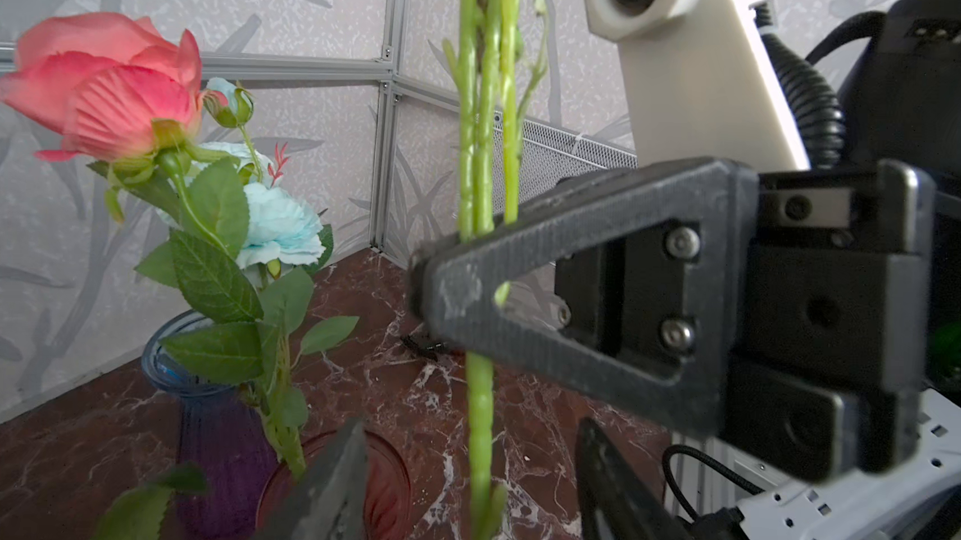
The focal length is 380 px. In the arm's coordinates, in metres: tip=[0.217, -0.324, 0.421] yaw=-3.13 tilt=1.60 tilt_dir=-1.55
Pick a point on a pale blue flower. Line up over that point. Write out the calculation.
Pale blue flower: pixel (277, 227)
Going straight down, the gripper lands at: (467, 442)
Offset right in the image ≈ -0.106 m
Offset up in the image ≈ 0.137 m
Image right, in the arm's axes = (cos(yaw), sin(yaw)) = (cos(-3.13), sin(-3.13)) = (-1.000, -0.012)
Image up, in the arm's axes = (-sin(yaw), cos(yaw)) = (0.012, -1.000)
Move = offset right · image right + offset up · image up = -0.106 · (-1.000, -0.012) + 0.137 · (0.012, -1.000) = (0.108, -0.136) m
Goal = tip + move = (0.217, -0.324) + (0.108, -0.136) = (0.325, -0.460) m
Length of the move = √(0.108² + (-0.136)²) = 0.174 m
Lined up before moving (within 0.02 m)? 0.174 ≥ 0.02, so no
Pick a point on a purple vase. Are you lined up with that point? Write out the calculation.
Purple vase: pixel (212, 431)
Going straight down, the gripper lands at: (467, 442)
Offset right in the image ≈ -0.185 m
Offset up in the image ≈ 0.175 m
Image right, in the arm's axes = (cos(yaw), sin(yaw)) = (cos(-3.13), sin(-3.13)) = (-1.000, -0.012)
Image up, in the arm's axes = (-sin(yaw), cos(yaw)) = (0.012, -1.000)
Move = offset right · image right + offset up · image up = -0.185 · (-1.000, -0.012) + 0.175 · (0.012, -1.000) = (0.187, -0.173) m
Goal = tip + move = (0.217, -0.324) + (0.187, -0.173) = (0.404, -0.497) m
Length of the move = √(0.187² + (-0.173)²) = 0.255 m
Lined up (within 0.02 m)? 0.255 ≥ 0.02, so no
